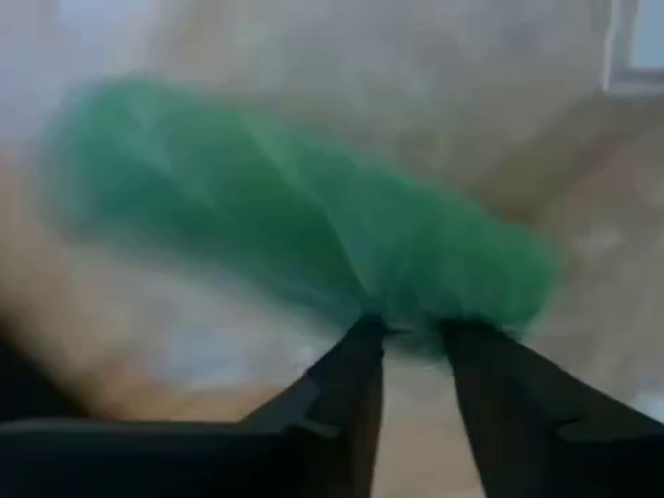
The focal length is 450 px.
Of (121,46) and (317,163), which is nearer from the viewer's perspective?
(317,163)

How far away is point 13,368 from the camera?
23.2 centimetres

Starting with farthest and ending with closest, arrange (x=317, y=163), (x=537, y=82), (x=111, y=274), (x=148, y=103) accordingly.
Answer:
1. (x=111, y=274)
2. (x=148, y=103)
3. (x=317, y=163)
4. (x=537, y=82)

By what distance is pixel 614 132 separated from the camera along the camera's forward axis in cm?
9.5

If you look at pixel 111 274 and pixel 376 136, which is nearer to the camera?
pixel 376 136

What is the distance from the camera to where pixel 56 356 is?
0.769 feet

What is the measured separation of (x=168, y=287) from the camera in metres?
0.18

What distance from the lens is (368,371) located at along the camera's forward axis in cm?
7.6

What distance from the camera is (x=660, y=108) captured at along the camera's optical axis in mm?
89

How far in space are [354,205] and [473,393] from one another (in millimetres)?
54

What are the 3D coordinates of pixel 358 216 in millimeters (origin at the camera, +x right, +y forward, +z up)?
(7, 114, 8)

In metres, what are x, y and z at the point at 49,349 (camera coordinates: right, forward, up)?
(-0.140, 0.235, -0.050)

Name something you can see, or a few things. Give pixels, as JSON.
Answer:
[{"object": "bagged green bandage", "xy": [300, 227]}]

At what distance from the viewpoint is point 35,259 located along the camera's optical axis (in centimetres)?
20.9

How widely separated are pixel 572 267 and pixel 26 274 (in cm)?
23.0

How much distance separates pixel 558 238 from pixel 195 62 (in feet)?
0.38

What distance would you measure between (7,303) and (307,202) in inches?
7.68

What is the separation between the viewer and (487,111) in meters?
0.11
